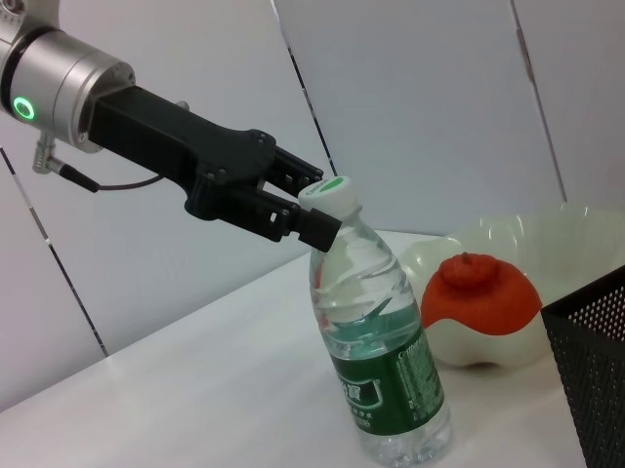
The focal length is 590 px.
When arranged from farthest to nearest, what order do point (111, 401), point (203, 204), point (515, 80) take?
1. point (111, 401)
2. point (515, 80)
3. point (203, 204)

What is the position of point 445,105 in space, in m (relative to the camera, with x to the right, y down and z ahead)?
(0.136, -0.139, 0.636)

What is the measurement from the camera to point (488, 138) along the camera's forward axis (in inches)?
23.81

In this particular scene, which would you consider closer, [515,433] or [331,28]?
[515,433]

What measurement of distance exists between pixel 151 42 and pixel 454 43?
40.2cm

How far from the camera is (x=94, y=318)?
787mm

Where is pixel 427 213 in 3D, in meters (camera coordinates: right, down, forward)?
(0.138, -0.028, 0.752)

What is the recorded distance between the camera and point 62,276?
2.510 feet

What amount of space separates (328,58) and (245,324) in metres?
0.363

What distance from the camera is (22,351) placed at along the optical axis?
0.753m

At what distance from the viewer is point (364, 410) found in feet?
1.135

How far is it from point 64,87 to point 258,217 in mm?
120

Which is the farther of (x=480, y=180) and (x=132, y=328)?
(x=132, y=328)

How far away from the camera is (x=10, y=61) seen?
1.010ft

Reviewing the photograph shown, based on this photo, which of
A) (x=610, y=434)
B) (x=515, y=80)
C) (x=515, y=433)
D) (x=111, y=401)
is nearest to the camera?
(x=610, y=434)

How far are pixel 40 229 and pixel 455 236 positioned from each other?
0.513m

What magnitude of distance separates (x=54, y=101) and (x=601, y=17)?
388mm

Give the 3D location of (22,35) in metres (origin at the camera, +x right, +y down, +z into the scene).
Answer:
(-0.153, -0.103, 0.308)

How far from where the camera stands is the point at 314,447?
16.41 inches

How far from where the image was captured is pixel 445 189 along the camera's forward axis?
2.297 ft

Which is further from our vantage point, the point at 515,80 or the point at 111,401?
the point at 111,401

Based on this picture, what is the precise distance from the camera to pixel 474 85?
59.0 centimetres

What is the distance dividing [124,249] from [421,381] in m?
0.554
